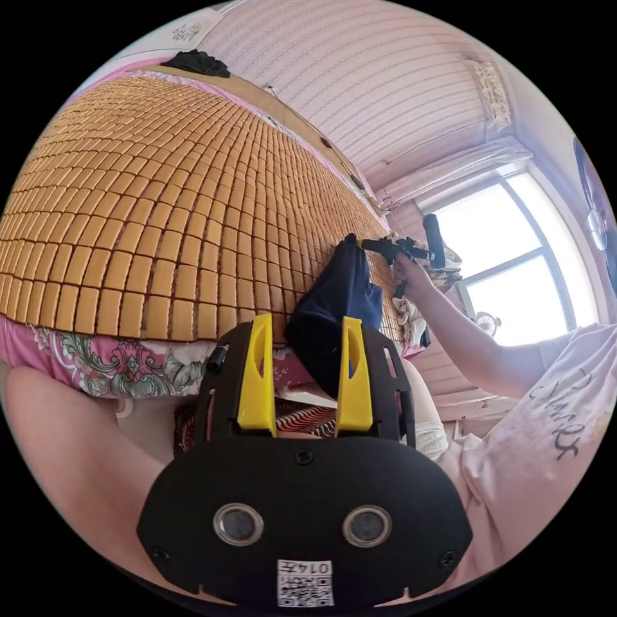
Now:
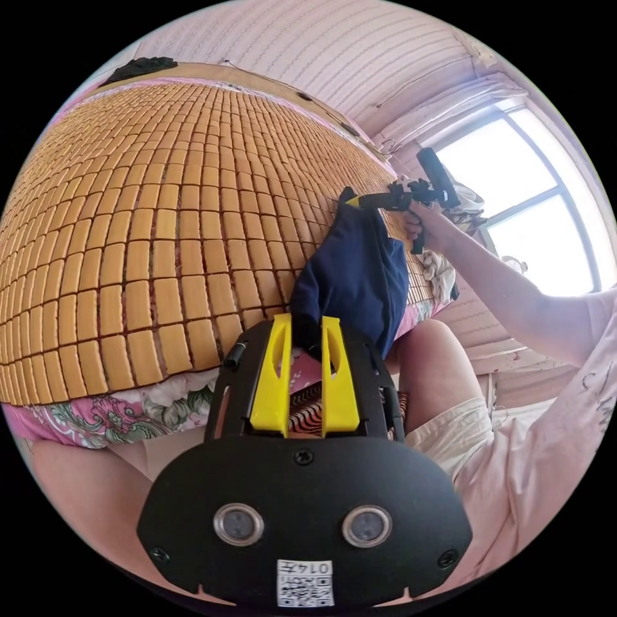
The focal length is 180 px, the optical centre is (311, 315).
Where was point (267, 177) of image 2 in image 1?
[286, 217]
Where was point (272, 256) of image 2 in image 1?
[282, 278]
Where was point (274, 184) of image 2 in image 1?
[291, 224]
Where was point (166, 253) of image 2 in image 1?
[212, 253]
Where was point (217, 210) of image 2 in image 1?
[250, 234]
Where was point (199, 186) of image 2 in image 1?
[240, 211]
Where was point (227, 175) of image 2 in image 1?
[259, 208]
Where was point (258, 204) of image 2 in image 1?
[278, 237]
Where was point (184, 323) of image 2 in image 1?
[217, 306]
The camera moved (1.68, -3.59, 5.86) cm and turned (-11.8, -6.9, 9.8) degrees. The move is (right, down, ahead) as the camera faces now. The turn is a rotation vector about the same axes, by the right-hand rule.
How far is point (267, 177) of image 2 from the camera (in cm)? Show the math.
Same point in image 1: (286, 217)
Lens distortion: too large to triangulate
Depth by eye ≈ 20.7 cm
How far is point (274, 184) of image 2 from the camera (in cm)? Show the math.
Same point in image 1: (291, 224)
Lens distortion: too large to triangulate
Depth by eye ≈ 21.0 cm
